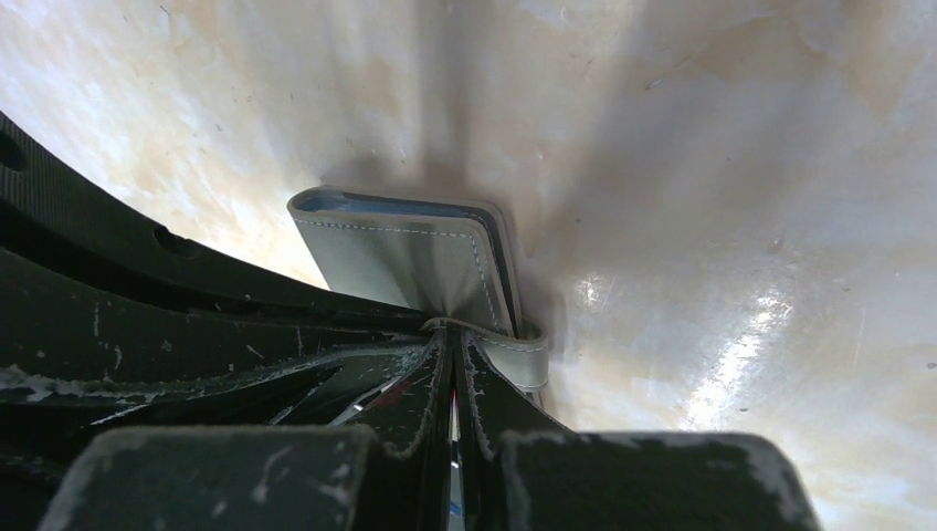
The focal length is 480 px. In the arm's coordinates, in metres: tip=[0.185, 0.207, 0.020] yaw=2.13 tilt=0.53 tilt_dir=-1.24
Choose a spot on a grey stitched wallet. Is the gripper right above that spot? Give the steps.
Grey stitched wallet: at (411, 251)
Spot straight below the gripper: (481, 301)
Error right in the image ≈ -0.015 m
Error up in the image ≈ 0.026 m
Image right, in the arm's axes = (cos(yaw), sin(yaw)) = (cos(2.13), sin(2.13)) = (-0.531, 0.848)
Image up, in the arm's axes = (-sin(yaw), cos(yaw)) = (-0.848, -0.531)
Move = error right × image right + error up × image up = -0.015 × (-0.531, 0.848) + 0.026 × (-0.848, -0.531) = (-0.014, -0.027) m
New position = tip + move = (0.185, 0.207) + (-0.014, -0.027) = (0.171, 0.180) m
Distance to move = √((-0.014)² + (-0.027)²) = 0.030 m
Lined up (within 0.02 m)? 0.030 ≥ 0.02, so no
